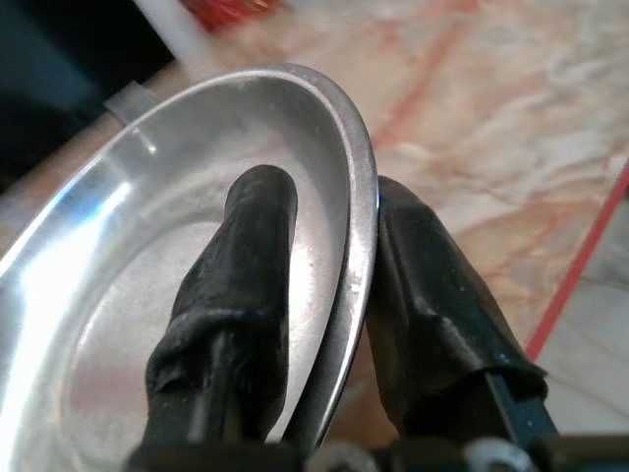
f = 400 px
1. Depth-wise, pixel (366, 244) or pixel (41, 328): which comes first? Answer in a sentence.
In the depth comparison of pixel (366, 244) and pixel (41, 328), the closer one is pixel (366, 244).
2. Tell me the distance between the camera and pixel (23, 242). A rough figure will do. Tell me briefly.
Pixel (23, 242) has a depth from the camera of 189 mm.
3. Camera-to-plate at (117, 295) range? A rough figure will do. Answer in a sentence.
In this image, the depth of the plate at (117, 295) is roughly 181 mm.
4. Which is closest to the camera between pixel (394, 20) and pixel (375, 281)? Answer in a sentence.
Comparing pixel (394, 20) with pixel (375, 281), the nearer to the camera is pixel (375, 281).
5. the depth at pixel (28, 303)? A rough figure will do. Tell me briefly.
The photo places pixel (28, 303) at a depth of 182 mm.
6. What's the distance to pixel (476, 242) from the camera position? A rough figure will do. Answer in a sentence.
From where the picture was taken, pixel (476, 242) is about 166 mm away.
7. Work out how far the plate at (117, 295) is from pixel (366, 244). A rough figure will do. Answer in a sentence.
The actual distance between the plate at (117, 295) and pixel (366, 244) is close to 151 mm.
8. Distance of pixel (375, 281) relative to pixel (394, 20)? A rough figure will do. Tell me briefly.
The straight-line distance between pixel (394, 20) and pixel (375, 281) is 414 mm.
